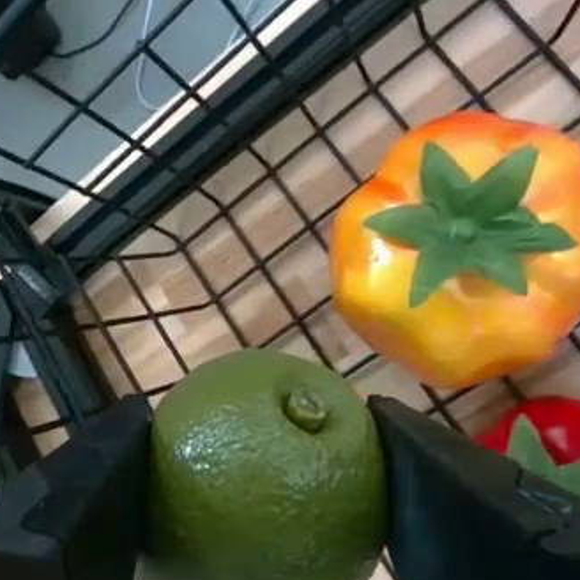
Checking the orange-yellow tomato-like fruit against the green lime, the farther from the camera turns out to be the orange-yellow tomato-like fruit.
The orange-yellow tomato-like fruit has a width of 7.5 cm.
